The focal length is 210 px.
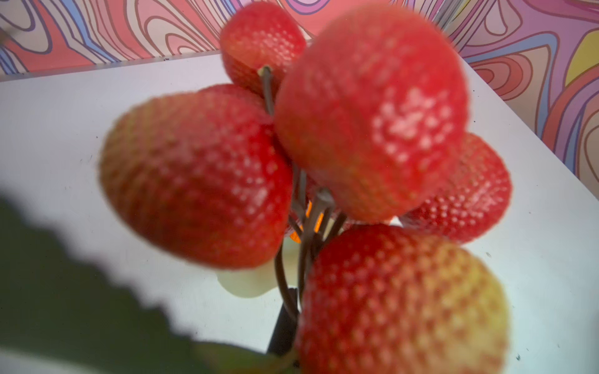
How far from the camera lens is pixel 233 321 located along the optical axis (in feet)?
0.80

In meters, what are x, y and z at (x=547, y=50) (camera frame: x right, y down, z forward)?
(0.548, -0.279, 0.466)

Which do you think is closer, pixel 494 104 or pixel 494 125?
pixel 494 125

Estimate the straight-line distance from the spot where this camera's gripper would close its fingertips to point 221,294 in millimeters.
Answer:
200

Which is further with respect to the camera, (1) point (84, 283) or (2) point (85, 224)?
(2) point (85, 224)

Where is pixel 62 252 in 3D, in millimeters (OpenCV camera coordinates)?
(-283, 76, 248)

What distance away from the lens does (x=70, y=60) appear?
375 mm

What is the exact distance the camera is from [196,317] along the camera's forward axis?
241 mm

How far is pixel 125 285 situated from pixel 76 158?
0.19 meters

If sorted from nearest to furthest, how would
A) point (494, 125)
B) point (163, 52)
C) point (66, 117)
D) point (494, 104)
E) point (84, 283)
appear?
point (84, 283)
point (66, 117)
point (163, 52)
point (494, 125)
point (494, 104)

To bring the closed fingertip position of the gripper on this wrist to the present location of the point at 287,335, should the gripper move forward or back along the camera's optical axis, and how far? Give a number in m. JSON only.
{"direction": "back", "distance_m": 0.018}

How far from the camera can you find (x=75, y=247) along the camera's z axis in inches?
9.94

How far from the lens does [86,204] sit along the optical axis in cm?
27.4

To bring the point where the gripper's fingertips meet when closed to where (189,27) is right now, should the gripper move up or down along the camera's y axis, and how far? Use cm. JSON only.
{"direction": "up", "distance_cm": 33.7}

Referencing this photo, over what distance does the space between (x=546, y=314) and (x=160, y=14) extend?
769mm

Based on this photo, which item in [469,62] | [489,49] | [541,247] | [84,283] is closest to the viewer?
[84,283]

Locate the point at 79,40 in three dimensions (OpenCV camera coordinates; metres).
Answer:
(-0.382, -0.230, 0.360)

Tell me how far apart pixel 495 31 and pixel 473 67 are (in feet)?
0.28

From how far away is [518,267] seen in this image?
1.073 ft

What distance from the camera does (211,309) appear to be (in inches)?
9.67

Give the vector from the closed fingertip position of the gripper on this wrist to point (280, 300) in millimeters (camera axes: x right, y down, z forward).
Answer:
(-25, 85, 166)

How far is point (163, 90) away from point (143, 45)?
114mm

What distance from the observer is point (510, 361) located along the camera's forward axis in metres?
0.27

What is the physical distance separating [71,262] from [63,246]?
0.02m

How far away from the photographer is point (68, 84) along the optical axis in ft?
1.14

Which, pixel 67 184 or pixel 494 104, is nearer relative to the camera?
pixel 67 184

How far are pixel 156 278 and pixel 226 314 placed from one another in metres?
0.09
